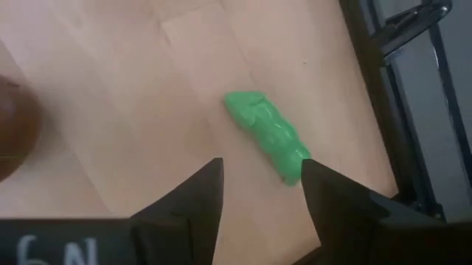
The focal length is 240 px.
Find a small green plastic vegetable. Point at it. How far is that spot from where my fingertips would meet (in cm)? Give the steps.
Where the fingertips would meet: pixel (258, 172), depth ≈ 10.9 cm
Small green plastic vegetable: pixel (267, 135), depth ≈ 17.0 cm
Ahead = object depth - fingertip depth = 17.0 - 10.9 = 6.1 cm
Right of the fingertips ≈ 1.2 cm
Down from the fingertips ≈ -1.6 cm
Total distance = √(ahead² + right² + down²) = √(6.1² + 1.2² + (-1.6)²) = 6.4 cm
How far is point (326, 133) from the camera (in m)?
0.210
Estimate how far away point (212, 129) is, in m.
0.182
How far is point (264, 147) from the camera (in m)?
0.178
